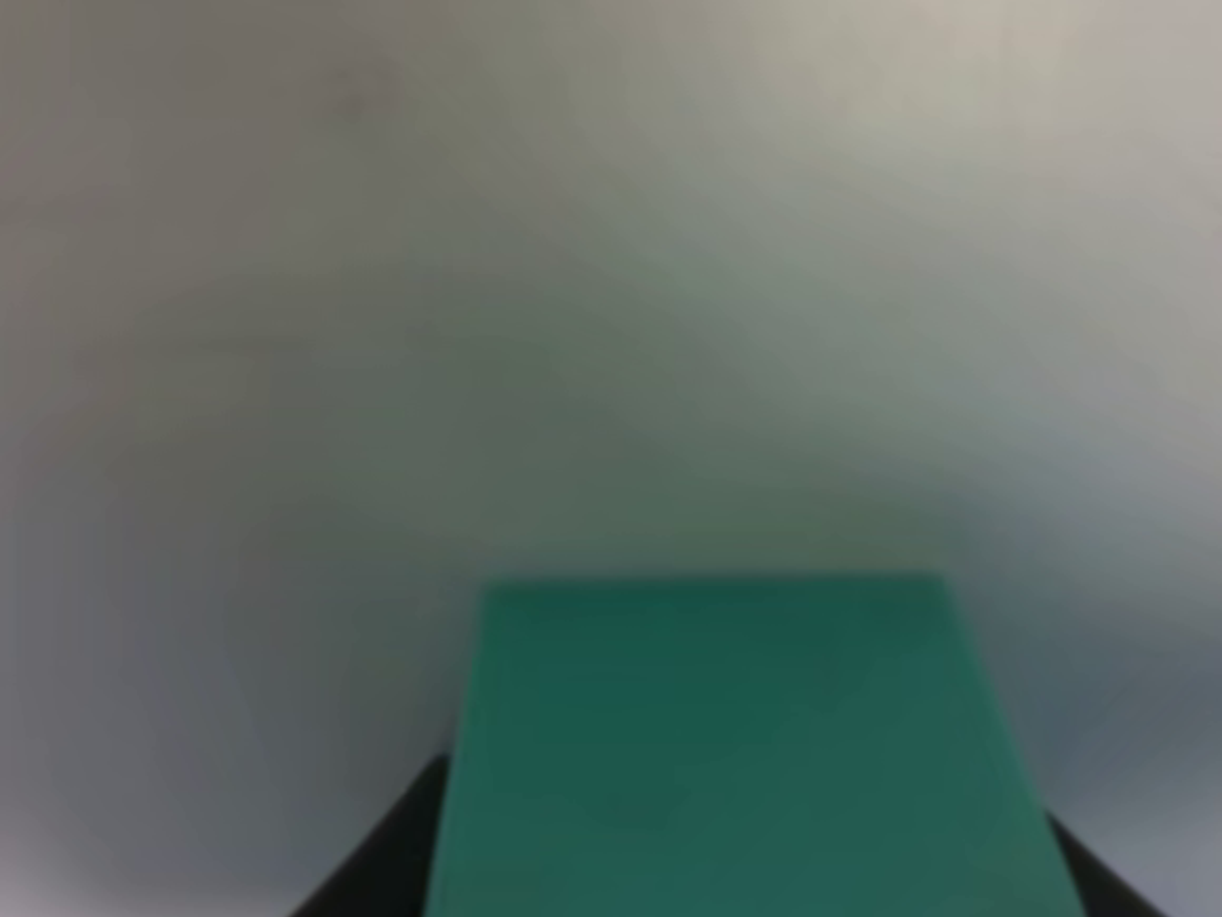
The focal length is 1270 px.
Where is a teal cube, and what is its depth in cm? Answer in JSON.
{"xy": [727, 785], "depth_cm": 9.4}
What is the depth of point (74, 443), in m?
0.11
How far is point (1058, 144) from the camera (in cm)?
9.7
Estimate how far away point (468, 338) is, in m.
0.10
